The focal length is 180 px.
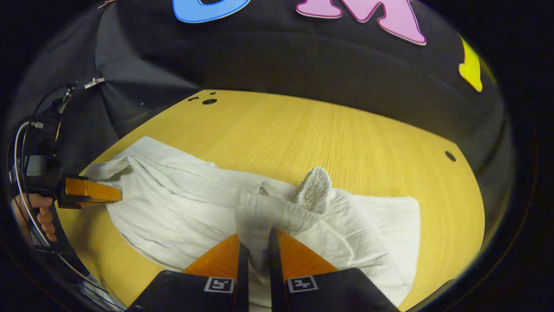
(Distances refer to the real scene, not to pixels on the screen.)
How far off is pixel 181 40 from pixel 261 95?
0.40 metres

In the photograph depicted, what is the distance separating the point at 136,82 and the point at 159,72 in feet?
0.46

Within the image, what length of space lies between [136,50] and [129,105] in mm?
323

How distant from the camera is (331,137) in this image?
397 millimetres

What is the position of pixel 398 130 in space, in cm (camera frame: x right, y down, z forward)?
(40.8, -9.7, 45.5)

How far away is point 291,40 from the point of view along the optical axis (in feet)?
1.27

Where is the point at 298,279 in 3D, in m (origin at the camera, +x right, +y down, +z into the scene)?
(0.014, 0.070, 0.065)

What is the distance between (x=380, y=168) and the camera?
0.32 meters

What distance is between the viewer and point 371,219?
0.20m

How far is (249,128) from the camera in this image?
1.352 feet

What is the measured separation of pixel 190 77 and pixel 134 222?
66.3 centimetres

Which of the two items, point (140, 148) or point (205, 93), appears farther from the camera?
point (205, 93)

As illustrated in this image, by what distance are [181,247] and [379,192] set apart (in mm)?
328

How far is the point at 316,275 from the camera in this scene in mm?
67

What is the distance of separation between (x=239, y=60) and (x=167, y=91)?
1.217ft

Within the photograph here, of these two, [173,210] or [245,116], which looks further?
[245,116]

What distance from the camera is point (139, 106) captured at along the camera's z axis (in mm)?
596

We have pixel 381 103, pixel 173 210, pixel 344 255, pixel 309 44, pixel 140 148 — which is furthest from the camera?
pixel 381 103

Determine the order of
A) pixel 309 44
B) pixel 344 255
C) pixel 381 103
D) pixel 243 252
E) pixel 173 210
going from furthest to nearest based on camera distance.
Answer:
pixel 381 103 → pixel 309 44 → pixel 173 210 → pixel 344 255 → pixel 243 252

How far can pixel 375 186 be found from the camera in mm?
279

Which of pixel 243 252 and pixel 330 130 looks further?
pixel 330 130

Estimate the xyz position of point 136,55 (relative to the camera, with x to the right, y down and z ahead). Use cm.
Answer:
(-59.5, -52.7, 43.2)

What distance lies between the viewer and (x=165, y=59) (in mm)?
493
